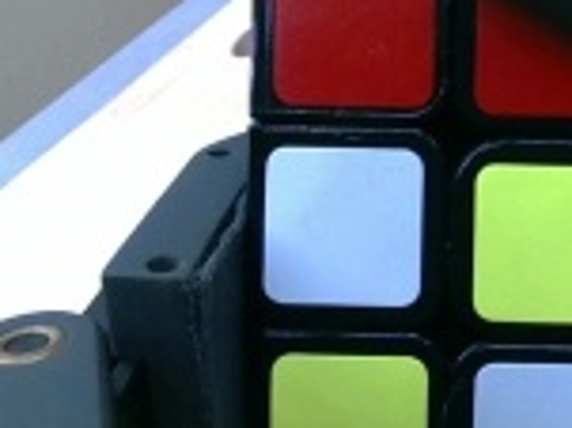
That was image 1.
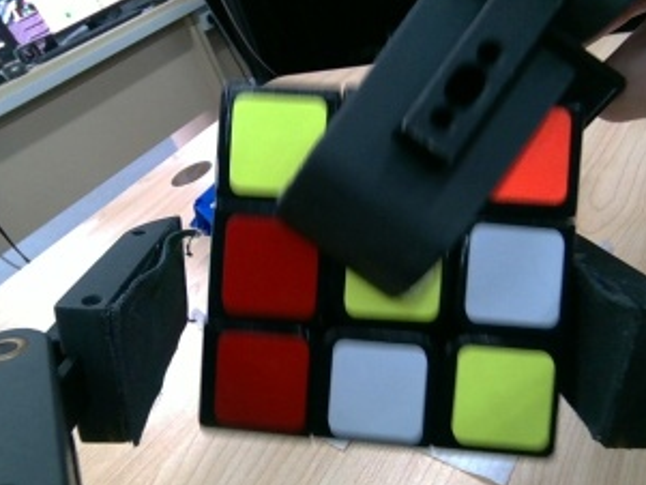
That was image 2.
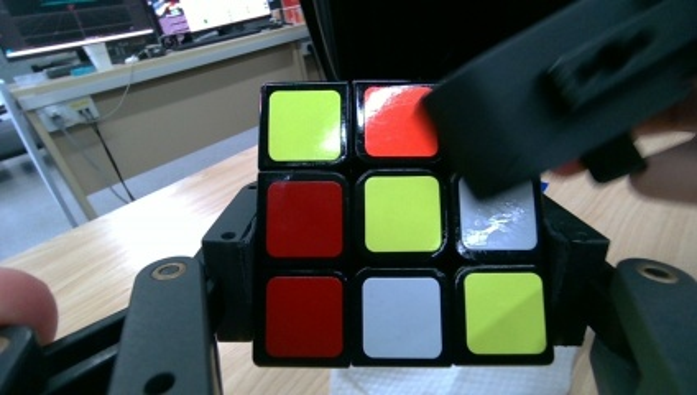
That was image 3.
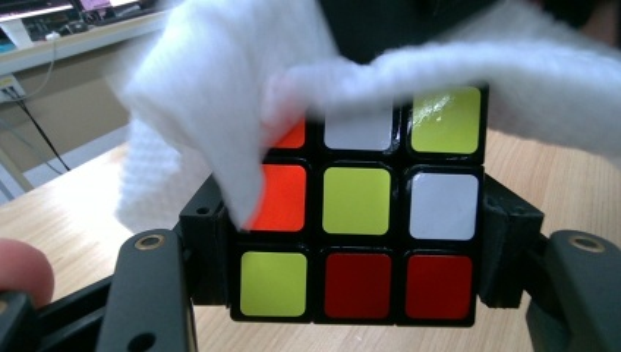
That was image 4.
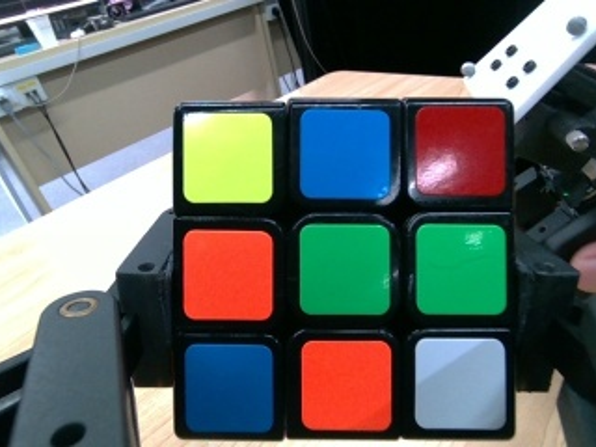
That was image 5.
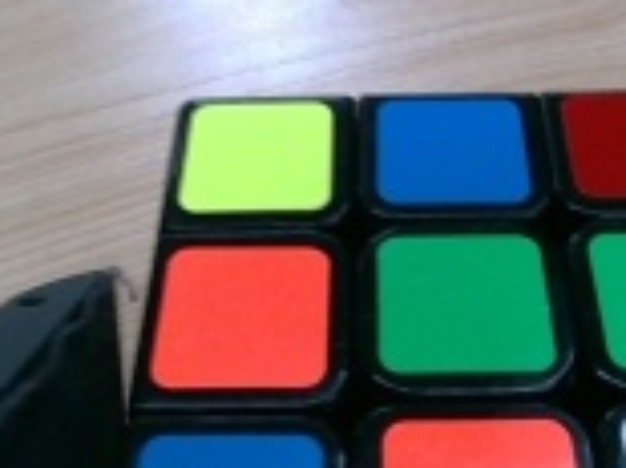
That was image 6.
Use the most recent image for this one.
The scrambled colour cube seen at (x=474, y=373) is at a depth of 0.06m.
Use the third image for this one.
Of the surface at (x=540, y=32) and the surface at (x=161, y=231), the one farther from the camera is the surface at (x=161, y=231).
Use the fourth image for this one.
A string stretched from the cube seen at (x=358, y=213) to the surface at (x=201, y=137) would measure 0.05m.
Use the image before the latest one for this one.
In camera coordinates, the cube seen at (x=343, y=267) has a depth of 0.07m.
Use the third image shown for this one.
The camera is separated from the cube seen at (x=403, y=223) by 0.08m.
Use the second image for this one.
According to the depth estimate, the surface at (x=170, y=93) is 1.74m from the camera.
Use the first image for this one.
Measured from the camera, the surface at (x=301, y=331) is 0.09m away.
